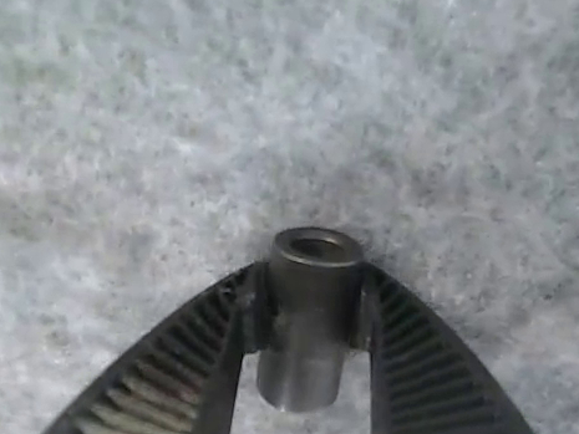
> what is distance of the dark sleeve at column 310, row 318 to the camera
[cm] Round it.
11cm
> what is distance of the spot at column 516, row 136 to the camera
[cm] Round it.
11cm
> what is distance of the spot at column 123, row 60 to the camera
[cm] Round it.
11cm
> what is distance of the spot at column 49, row 399 to the camera
[cm] Round it.
14cm
> what is distance of the spot at column 499, row 432 to the camera
[cm] Round it.
8cm
